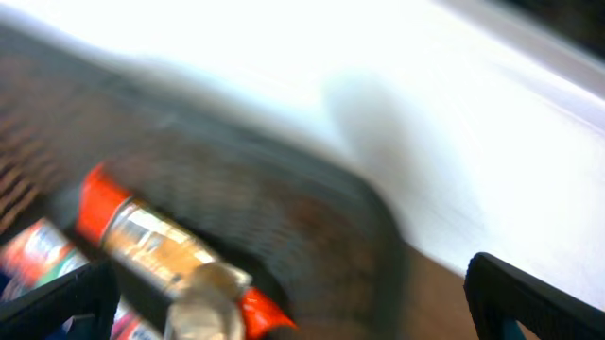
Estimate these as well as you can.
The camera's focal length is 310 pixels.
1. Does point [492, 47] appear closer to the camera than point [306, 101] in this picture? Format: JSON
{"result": true}
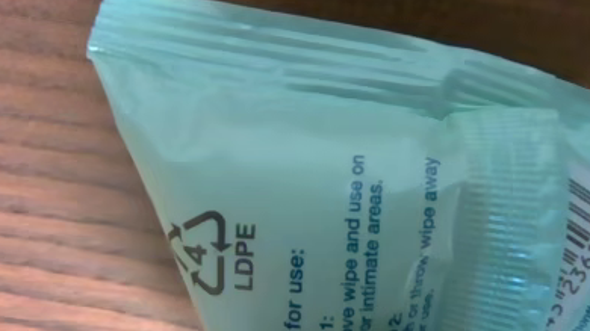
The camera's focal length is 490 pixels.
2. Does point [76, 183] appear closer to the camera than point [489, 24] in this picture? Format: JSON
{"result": false}
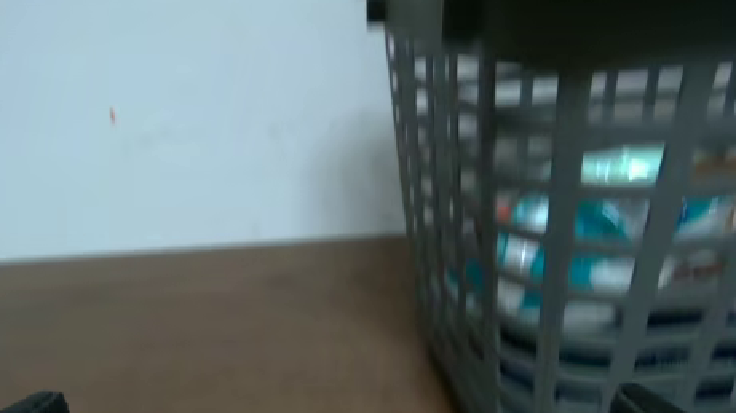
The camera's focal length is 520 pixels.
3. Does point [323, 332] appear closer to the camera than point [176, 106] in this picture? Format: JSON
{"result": true}
